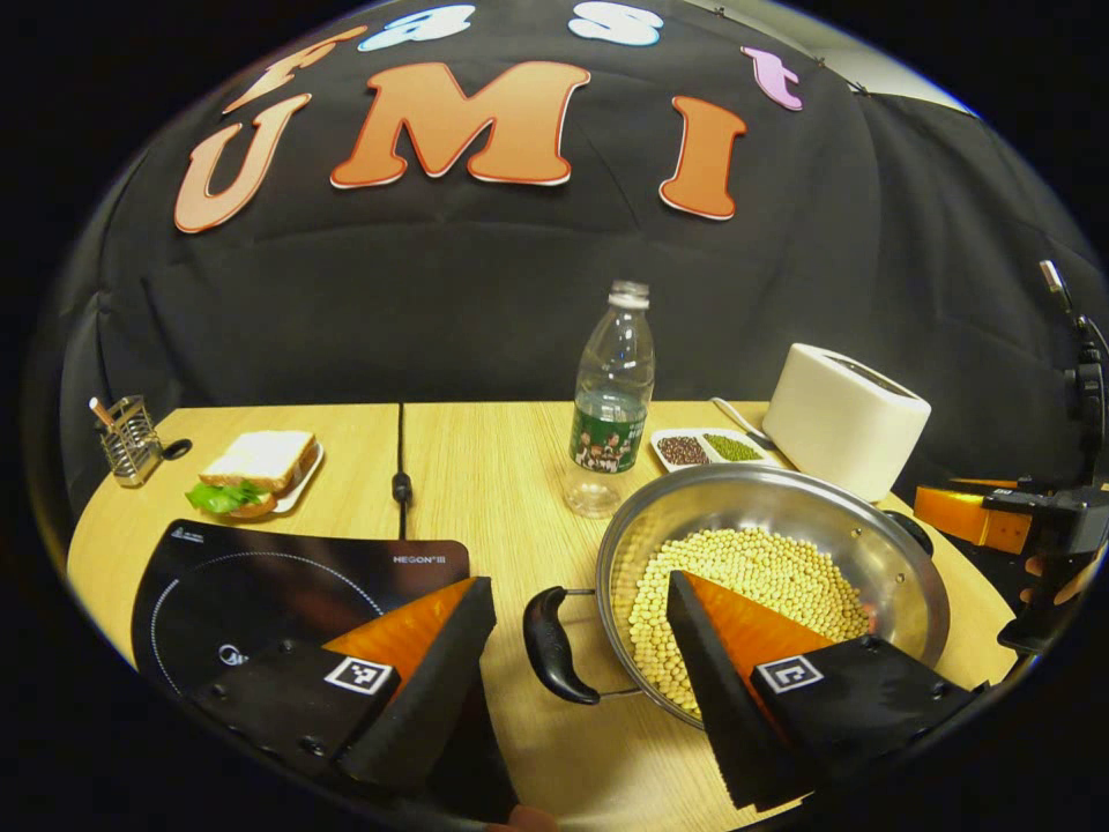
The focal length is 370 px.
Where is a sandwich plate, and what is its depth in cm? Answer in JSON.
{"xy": [288, 498], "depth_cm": 25.8}
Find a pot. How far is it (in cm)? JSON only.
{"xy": [735, 495], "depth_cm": 27.0}
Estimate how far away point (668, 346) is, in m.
0.629
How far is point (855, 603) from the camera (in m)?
0.195
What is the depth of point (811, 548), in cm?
25.1
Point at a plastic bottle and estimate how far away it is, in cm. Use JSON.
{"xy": [616, 368], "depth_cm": 24.6}
